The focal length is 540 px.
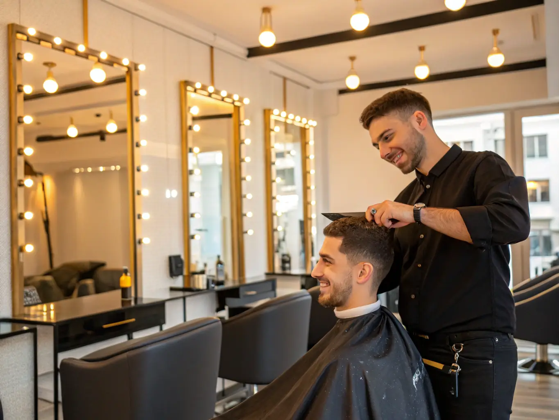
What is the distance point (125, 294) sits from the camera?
3.06 m

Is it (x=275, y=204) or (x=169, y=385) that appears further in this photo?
(x=275, y=204)

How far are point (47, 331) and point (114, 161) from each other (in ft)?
3.62

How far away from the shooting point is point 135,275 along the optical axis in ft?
11.1

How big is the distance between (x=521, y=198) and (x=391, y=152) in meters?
0.35

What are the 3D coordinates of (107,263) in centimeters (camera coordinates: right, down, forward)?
(-102, 32, 318)

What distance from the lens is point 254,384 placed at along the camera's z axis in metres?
2.64

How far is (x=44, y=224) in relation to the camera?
279cm

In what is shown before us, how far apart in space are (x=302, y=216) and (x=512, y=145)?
2220 mm

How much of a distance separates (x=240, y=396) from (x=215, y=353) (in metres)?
1.53

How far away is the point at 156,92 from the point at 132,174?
2.02 ft

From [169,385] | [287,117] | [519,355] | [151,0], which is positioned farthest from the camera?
[287,117]

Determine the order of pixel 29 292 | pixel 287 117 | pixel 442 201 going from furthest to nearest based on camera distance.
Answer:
pixel 287 117 → pixel 29 292 → pixel 442 201

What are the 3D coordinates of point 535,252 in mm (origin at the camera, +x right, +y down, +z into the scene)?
(2542, 417, 5324)

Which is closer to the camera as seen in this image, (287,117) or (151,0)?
(151,0)

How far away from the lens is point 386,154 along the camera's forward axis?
1482mm

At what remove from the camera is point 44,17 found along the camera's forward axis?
9.37 ft

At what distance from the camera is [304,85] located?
564 centimetres

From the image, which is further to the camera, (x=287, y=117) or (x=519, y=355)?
(x=287, y=117)

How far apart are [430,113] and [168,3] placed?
2507 millimetres

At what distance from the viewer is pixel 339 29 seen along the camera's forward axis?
4070mm

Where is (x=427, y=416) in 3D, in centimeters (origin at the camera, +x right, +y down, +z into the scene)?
(37, 51, 132)

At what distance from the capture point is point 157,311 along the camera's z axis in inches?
119
